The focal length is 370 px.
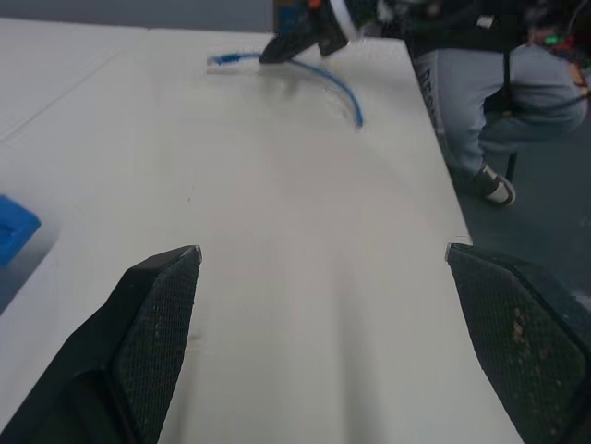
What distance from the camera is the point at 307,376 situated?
0.17 metres

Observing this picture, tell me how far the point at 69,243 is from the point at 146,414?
20.0 centimetres

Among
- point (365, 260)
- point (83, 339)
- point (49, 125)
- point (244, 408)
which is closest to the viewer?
point (83, 339)

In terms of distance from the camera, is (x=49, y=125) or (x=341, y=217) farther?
(x=49, y=125)

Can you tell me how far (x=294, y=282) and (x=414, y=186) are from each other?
13.3cm

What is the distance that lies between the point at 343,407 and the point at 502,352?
10.6 centimetres

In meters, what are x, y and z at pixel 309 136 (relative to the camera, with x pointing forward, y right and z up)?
(0.329, 0.013, 0.079)

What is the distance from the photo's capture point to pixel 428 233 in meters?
0.24

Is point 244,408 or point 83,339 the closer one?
point 83,339

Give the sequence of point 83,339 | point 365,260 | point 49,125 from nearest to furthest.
point 83,339, point 365,260, point 49,125

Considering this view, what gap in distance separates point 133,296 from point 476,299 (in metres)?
0.08

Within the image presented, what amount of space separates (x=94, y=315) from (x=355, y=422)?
0.13 m

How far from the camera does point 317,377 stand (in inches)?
6.77

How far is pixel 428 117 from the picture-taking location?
14.14 inches

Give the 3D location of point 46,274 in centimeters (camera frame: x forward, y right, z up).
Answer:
(21.0, -14.6, -3.0)

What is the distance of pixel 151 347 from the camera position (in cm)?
6.8

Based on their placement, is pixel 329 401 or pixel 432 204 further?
pixel 432 204

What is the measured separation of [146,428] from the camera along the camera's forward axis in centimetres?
6.5

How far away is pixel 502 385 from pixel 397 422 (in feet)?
0.33

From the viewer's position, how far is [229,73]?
417 mm

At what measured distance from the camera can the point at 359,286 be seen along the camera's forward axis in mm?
211

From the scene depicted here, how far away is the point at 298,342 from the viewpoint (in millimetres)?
185

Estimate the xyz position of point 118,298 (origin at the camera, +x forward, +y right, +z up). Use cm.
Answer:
(6.9, -3.4, -1.4)
